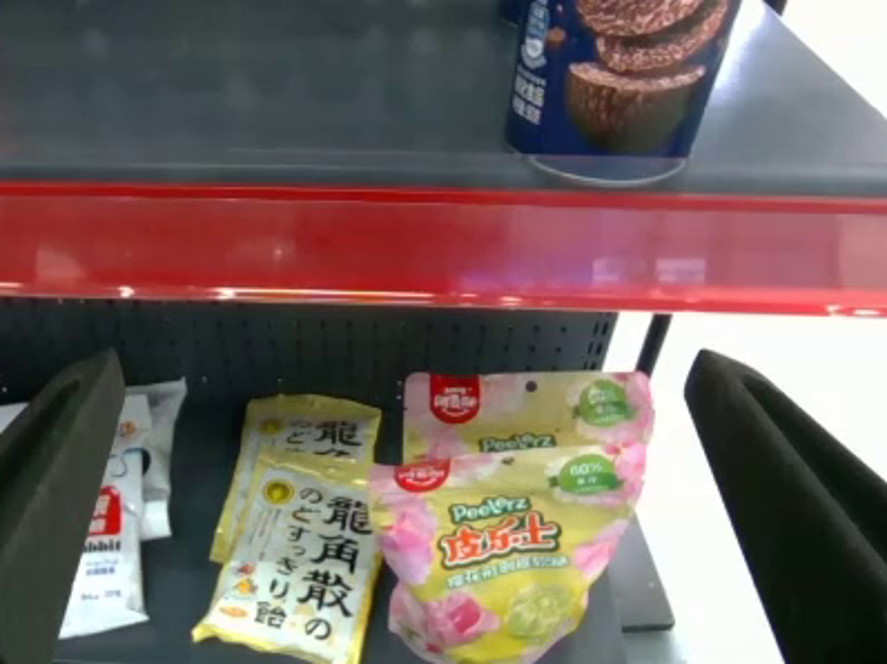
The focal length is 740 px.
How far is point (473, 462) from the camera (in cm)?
45.9
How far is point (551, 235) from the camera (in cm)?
24.8
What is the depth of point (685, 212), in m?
0.243
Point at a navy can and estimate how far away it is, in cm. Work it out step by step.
Pixel: (618, 56)
Endpoints: (513, 91), (709, 91)
Size in the image = 709 - 513 = 196 px
Actual size ≈ 6.0 cm
Distance = focal length * actual size / size in the image = 740 * 6.0 / 196 = 22.7 cm
